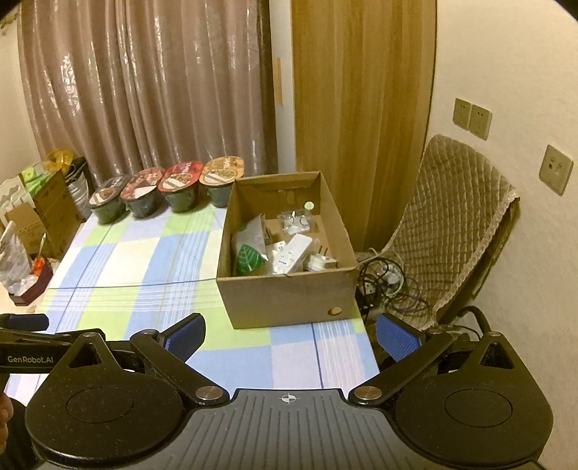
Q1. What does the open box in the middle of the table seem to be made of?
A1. It seems to be made of brown cardboard.

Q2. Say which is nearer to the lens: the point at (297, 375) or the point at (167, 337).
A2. The point at (167, 337).

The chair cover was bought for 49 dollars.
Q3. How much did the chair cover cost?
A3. The chair cover cost 49 dollars.

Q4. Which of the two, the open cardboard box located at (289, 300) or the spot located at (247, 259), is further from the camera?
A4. The spot located at (247, 259).

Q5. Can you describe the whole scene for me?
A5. A table with a pale striped covering holds an open box of small items, with a row of round lidded tubs behind it and more clutter to the left. Curtains hang at the back, a chair with a patterned cover and some dark cables are to the right, and black gripper parts fill the bottom of the view.

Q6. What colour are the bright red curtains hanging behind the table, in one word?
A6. Taupe

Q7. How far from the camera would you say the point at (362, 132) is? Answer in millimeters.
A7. Around 749 mm.

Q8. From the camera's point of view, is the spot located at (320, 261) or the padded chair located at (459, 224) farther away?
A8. The padded chair.

